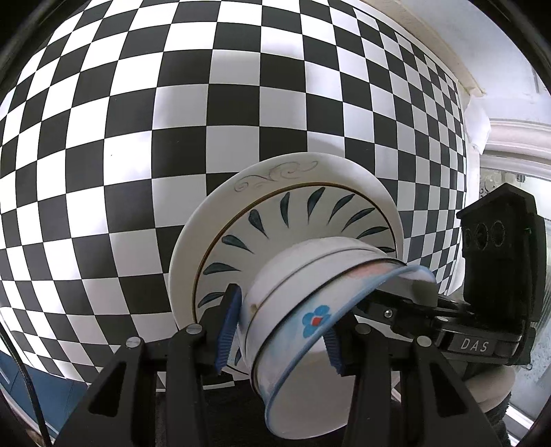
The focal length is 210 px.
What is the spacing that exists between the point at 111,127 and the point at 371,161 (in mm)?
238

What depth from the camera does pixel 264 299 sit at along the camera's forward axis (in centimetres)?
10.2

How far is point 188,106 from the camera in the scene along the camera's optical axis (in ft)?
0.41

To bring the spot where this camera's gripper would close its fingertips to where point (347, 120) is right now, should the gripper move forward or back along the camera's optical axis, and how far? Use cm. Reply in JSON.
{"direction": "forward", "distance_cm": 4.2}

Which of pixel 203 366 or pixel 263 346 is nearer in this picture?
pixel 203 366

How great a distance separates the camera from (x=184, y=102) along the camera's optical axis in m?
0.12

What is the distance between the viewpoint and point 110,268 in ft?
0.42

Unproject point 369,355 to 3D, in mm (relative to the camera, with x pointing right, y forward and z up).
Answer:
(33, 62, -45)

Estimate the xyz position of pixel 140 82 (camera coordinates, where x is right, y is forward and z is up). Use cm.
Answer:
(-10.7, 10.4, 11.6)

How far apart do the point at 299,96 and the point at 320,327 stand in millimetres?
171

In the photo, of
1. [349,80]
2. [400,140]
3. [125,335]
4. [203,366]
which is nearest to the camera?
[203,366]

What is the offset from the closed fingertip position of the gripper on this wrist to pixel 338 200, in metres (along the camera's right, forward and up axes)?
(0.042, 0.011, 0.057)

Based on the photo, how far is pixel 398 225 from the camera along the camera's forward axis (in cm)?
15.6

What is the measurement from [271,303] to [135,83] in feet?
0.60

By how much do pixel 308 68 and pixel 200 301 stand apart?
21.0 cm

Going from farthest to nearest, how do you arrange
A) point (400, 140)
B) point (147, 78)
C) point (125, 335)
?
point (400, 140) > point (125, 335) > point (147, 78)

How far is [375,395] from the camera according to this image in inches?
1.74

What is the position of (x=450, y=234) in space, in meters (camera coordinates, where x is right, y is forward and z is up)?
(0.329, 0.303, -0.003)

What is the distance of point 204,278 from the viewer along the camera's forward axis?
123 mm

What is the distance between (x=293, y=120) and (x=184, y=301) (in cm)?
15.9

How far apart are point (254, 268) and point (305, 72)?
0.572 feet

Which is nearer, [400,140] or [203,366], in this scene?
[203,366]

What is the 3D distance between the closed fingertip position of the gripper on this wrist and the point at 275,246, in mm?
31

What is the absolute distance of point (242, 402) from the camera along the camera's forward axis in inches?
8.22

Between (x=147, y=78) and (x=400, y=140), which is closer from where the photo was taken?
(x=147, y=78)

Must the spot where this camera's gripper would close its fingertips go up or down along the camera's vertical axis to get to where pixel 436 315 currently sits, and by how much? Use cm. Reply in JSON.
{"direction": "down", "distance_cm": 2.8}

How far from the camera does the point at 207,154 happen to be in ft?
0.46
